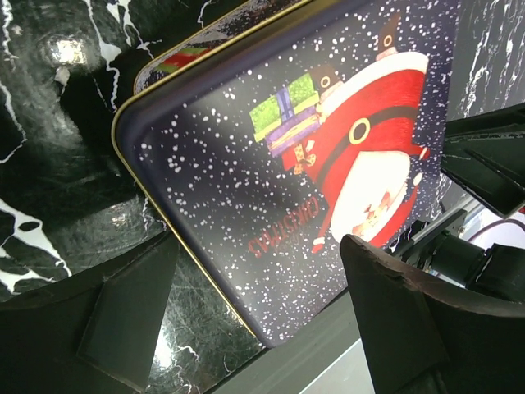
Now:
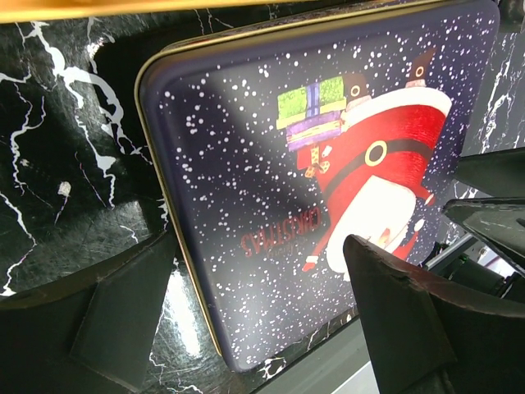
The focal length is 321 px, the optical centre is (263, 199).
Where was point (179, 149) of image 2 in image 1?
moved
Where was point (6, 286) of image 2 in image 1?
out of view
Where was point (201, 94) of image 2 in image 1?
moved
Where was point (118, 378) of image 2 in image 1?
on the gripper
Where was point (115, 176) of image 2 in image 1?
[119, 71]
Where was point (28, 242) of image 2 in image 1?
[17, 135]
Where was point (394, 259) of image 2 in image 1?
on the gripper
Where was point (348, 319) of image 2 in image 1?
hidden
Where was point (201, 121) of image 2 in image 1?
moved
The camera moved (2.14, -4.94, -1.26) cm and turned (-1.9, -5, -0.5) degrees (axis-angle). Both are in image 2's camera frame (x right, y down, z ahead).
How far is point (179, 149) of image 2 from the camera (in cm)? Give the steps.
Same point in image 1: it moved, so can't triangulate
Depth by eye ≈ 10.4 cm
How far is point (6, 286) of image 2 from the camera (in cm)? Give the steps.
Same point in image 1: out of view, so can't triangulate
Depth by eye ≈ 14.5 cm
